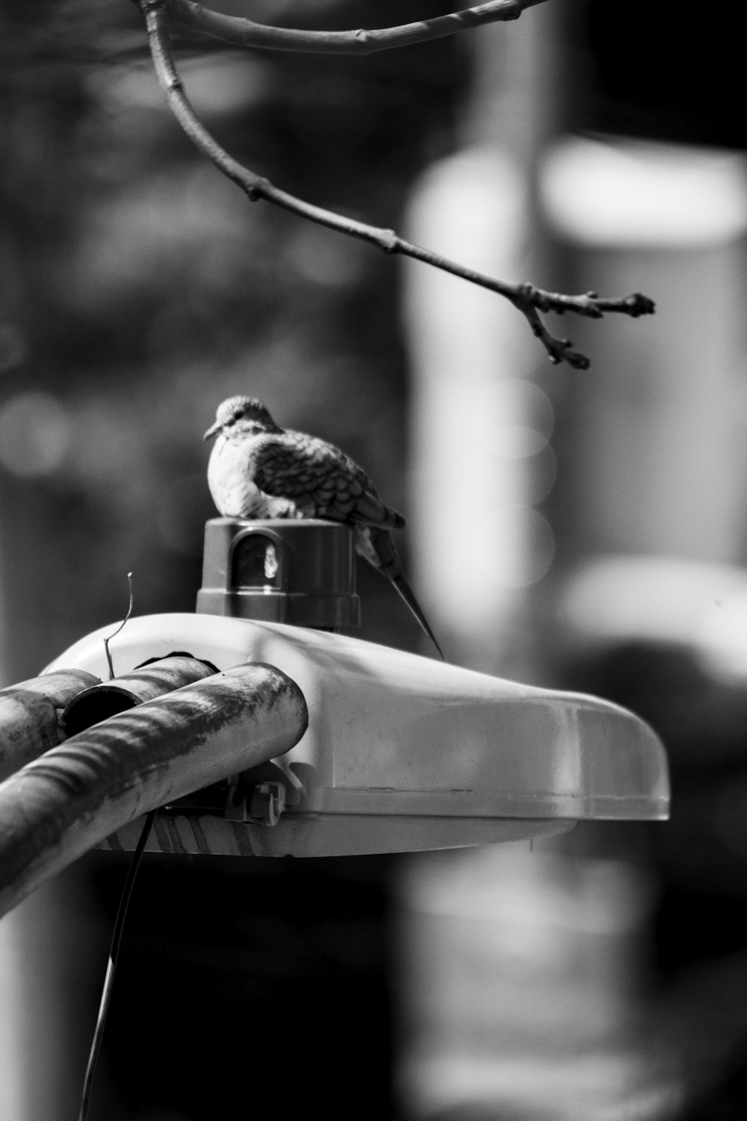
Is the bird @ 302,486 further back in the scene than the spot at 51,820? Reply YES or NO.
YES

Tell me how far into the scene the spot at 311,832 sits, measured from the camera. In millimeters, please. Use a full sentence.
Looking through the camera, the spot at 311,832 is about 124 millimeters away.

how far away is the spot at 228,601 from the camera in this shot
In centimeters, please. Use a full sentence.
The range from the camera to the spot at 228,601 is 13.9 centimeters.

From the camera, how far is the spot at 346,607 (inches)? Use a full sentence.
The camera is separated from the spot at 346,607 by 5.5 inches.

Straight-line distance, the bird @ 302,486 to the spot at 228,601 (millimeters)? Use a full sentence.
In the real scene, the bird @ 302,486 and the spot at 228,601 are separated by 11 millimeters, point to point.

